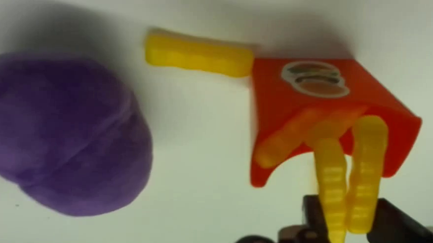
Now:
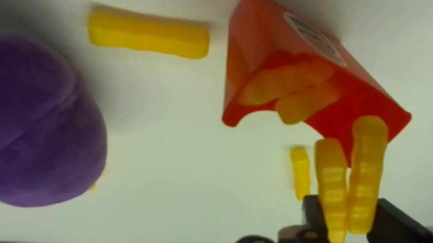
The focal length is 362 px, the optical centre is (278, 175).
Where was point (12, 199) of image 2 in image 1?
[67, 209]
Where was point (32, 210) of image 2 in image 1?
[66, 222]
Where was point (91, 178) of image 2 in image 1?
[138, 189]
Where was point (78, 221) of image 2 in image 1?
[108, 234]
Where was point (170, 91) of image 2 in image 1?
[210, 109]
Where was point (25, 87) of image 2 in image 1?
[92, 102]
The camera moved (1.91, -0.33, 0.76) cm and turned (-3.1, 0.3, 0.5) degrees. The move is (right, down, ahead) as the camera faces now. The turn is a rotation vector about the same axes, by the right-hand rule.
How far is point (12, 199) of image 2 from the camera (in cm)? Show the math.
Same point in image 1: (67, 209)
Lens distortion: small
Corrected for the turn = (67, 209) rotated by (3.1, -0.3, -0.5) degrees = (65, 191)
Parallax in x = 65 − 12 = 53 px
Pixels from centre = 65 − 278 = -213 px
Depth = (focal length × move right − pixels from centre × move ahead) / parallax = (362 × 1.91 − (-213) × 0.76) / 53 = (691.42 − (-161.88)) / 53 = 853.3 / 53 = 16.1 cm
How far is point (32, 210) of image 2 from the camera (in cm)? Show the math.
Same point in image 1: (66, 222)
Lens distortion: small
Corrected for the turn = (66, 222) rotated by (3.1, -0.3, -0.5) degrees = (65, 204)
Parallax in x = 65 − 32 = 33 px
Pixels from centre = 65 − 278 = -213 px
Depth = (focal length × move right − pixels from centre × move ahead) / parallax = (362 × 1.91 − (-213) × 0.76) / 33 = (691.42 − (-161.88)) / 33 = 853.3 / 33 = 25.9 cm
